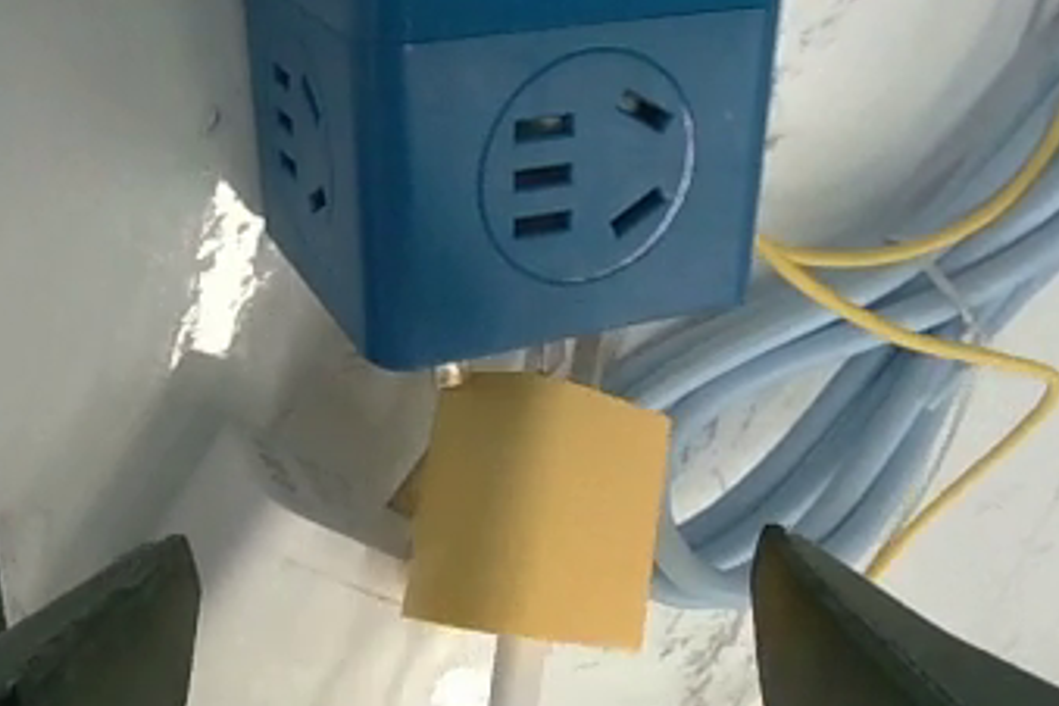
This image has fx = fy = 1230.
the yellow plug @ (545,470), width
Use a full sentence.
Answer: To grasp the yellow plug @ (545,470), the gripper must open about 4.1cm.
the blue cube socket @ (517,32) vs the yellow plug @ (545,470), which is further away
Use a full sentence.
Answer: Comparing how far the blue cube socket @ (517,32) and the yellow plug @ (545,470) are from the camera, the farther is the yellow plug.
